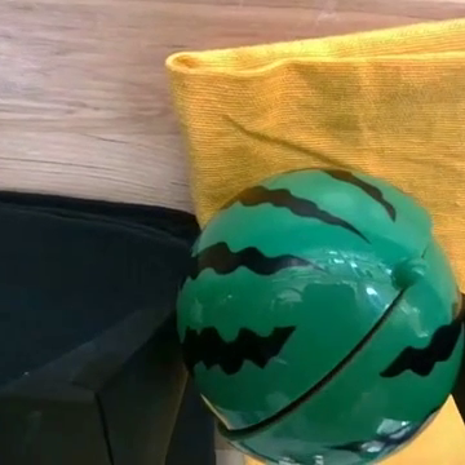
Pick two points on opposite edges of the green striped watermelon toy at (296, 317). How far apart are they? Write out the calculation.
Actual span: about 5.1 cm
Edges: (177, 317), (460, 317)
Apparent span = 460 - 177 = 283 px
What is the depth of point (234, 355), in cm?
6.8
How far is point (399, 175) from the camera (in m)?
0.108
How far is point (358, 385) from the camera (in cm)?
6.6
